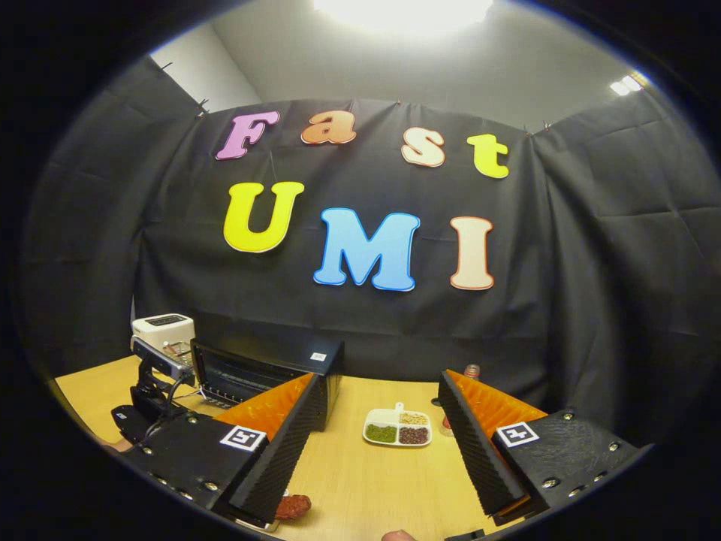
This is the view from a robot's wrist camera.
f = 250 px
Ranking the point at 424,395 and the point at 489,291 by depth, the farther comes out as the point at 489,291.
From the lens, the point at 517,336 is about 71.3cm away.
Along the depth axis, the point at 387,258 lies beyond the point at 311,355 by 29.4cm.
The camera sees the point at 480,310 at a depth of 74.2cm.
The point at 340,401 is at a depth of 55.5cm.
